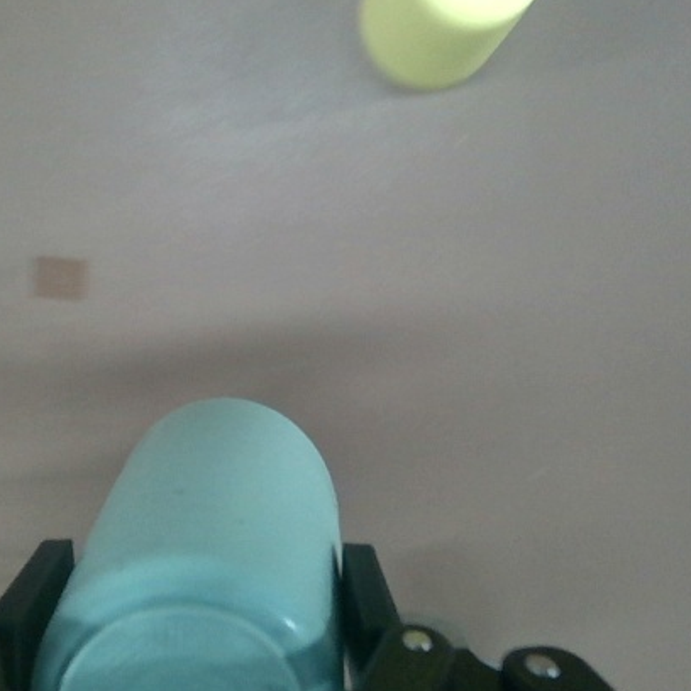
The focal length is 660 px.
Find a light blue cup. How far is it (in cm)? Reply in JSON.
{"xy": [192, 629], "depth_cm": 11.0}
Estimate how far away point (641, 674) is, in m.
0.41
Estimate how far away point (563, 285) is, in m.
0.37
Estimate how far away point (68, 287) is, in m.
0.37
